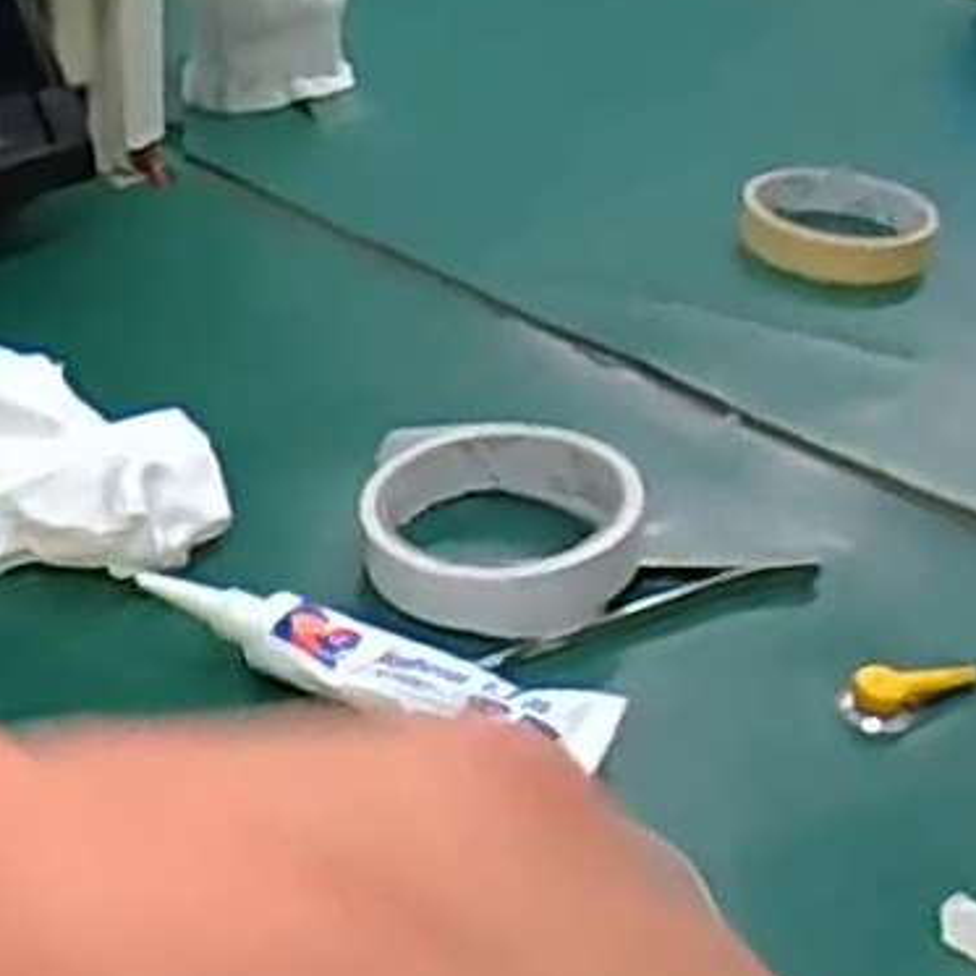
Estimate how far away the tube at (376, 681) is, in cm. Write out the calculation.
Edge pixels: (127, 577), (616, 734)
Physical size ≈ 14.8 cm
Size in the image = √((616 − 127)² + (734 − 577)²) = 514 px
Focal length ≈ 1860 px
Distance from the camera = focal length × physical size / size in the image = 1860 × 14.8 / 514 = 53.6 cm
